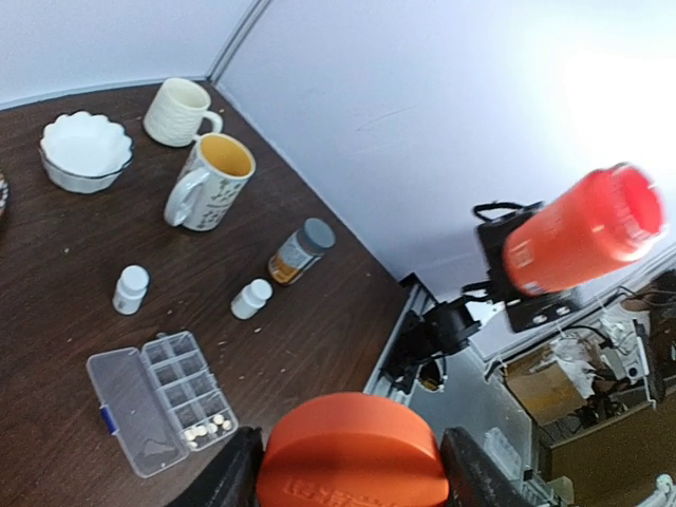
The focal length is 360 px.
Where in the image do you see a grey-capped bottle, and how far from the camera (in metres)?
[298, 248], 0.495 metres

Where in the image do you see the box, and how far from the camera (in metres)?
(164, 396), 0.321 metres

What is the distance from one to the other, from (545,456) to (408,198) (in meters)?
2.938

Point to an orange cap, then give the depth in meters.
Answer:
(354, 455), 0.075 meters

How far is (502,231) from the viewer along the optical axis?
26.1 centimetres

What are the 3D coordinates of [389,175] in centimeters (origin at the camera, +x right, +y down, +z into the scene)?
(8.9, -19.2, 75.5)

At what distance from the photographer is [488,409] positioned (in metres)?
0.736

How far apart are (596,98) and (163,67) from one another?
88.9 centimetres

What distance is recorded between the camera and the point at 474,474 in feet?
0.221

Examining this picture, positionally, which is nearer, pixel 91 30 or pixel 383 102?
pixel 91 30

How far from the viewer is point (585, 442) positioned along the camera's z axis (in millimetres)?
2225

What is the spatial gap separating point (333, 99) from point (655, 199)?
712 millimetres

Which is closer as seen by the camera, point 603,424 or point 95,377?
point 95,377

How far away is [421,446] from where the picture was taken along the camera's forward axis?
7.6 centimetres

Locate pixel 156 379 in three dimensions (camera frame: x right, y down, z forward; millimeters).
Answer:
(-202, 122, 325)

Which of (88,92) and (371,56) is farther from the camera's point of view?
(371,56)

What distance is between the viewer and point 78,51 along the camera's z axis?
403 millimetres

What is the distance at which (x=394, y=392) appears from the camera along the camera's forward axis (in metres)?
0.577

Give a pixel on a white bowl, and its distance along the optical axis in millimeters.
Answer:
(86, 148), 401 millimeters

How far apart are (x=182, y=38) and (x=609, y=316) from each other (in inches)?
43.83

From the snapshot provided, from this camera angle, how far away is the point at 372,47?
0.646 metres
